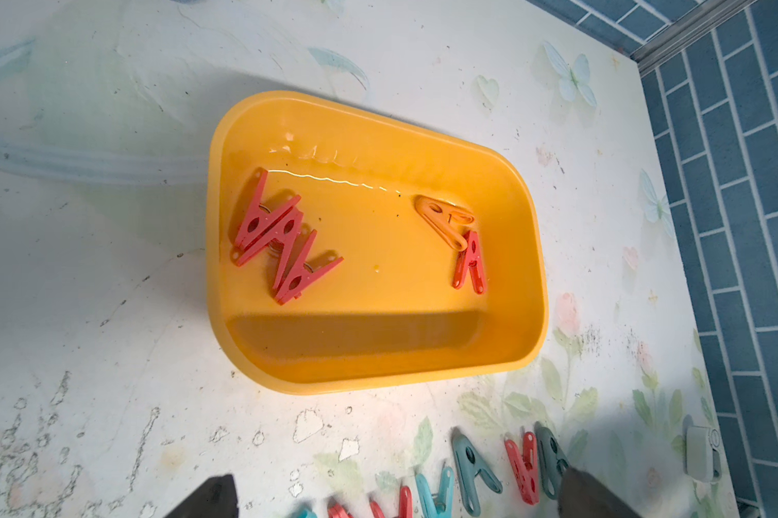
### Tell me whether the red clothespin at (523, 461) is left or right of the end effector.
right

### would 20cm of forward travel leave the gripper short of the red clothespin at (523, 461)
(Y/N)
N

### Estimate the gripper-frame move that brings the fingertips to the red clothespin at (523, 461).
right by 11.3cm, down by 19.0cm, forward by 14.8cm

